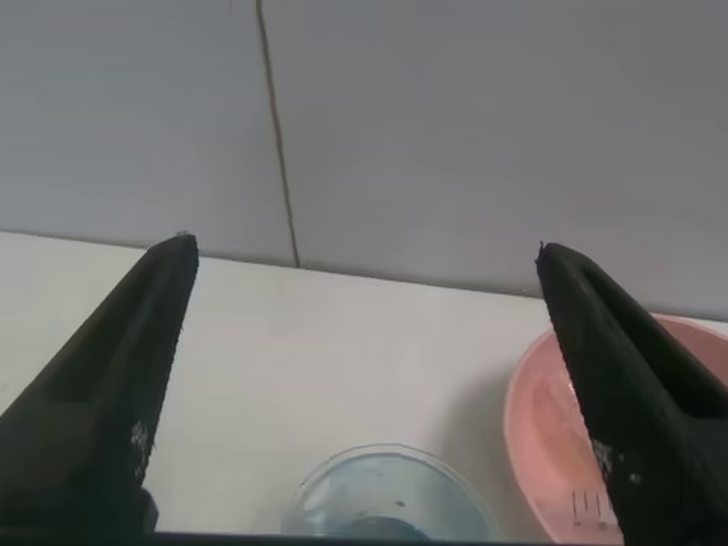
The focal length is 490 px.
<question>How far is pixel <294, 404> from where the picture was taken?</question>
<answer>The depth is 31.9cm.</answer>
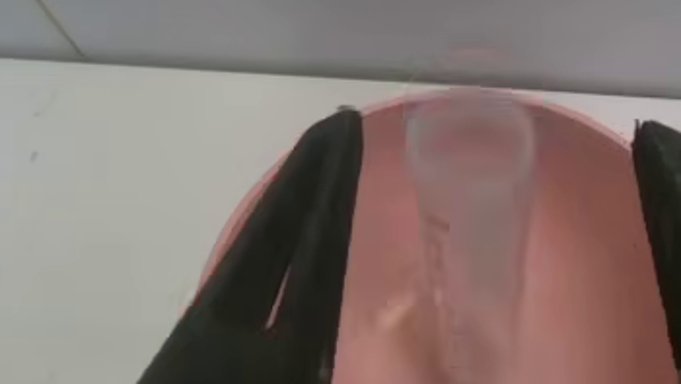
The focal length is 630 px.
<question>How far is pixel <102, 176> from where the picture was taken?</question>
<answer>The depth is 31.3cm.</answer>
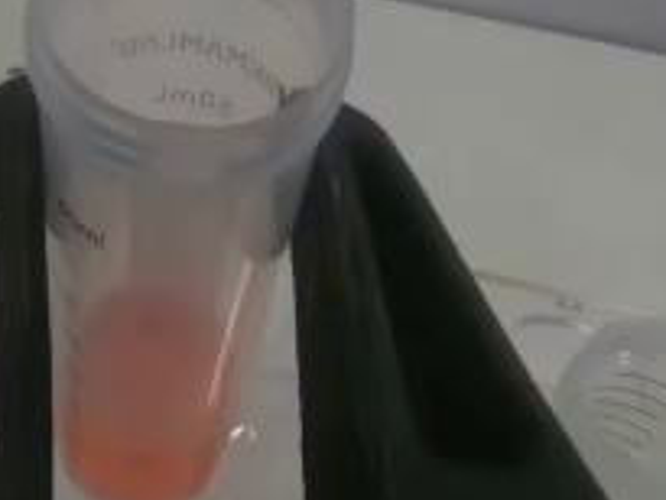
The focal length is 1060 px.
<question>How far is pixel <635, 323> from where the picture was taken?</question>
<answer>The depth is 33.0cm.</answer>
